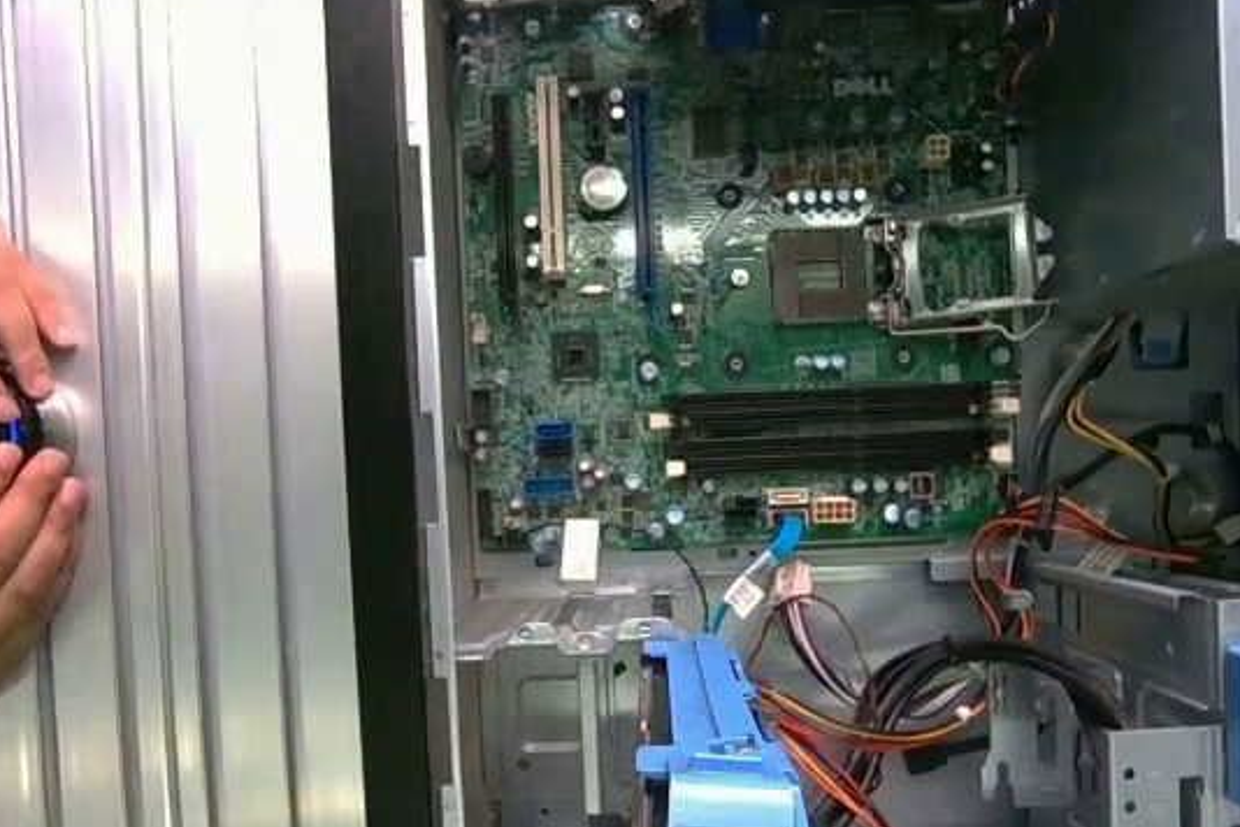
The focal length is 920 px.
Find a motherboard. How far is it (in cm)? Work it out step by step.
Pixel: (714, 347)
Opposite edges: (733, 13), (741, 540)
Size in pixels = √((741 − 733)² + (540 − 13)²) = 527 px
Physical size ≈ 23.1 cm
Depth = focal length × physical size / size in pixels = 920 × 23.1 / 527 = 40.3 cm
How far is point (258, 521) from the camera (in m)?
0.433
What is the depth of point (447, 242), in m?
0.395
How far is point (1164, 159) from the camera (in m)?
0.297
